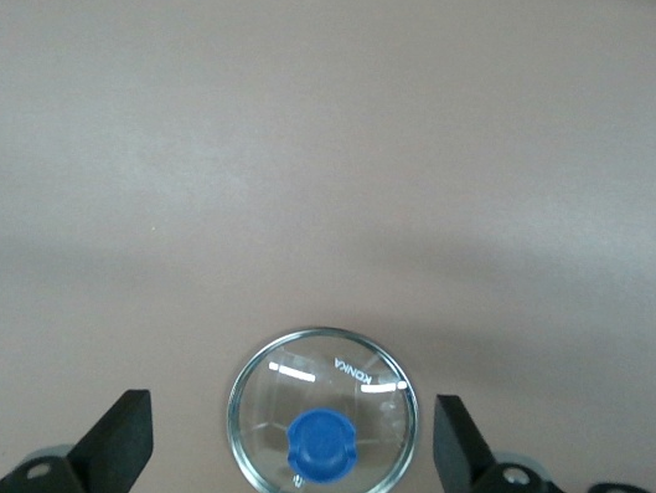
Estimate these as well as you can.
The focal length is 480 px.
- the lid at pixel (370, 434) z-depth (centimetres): 44.1
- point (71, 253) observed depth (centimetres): 43.2
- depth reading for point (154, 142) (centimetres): 42.5
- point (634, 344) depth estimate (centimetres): 43.5
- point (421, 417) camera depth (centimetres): 44.0
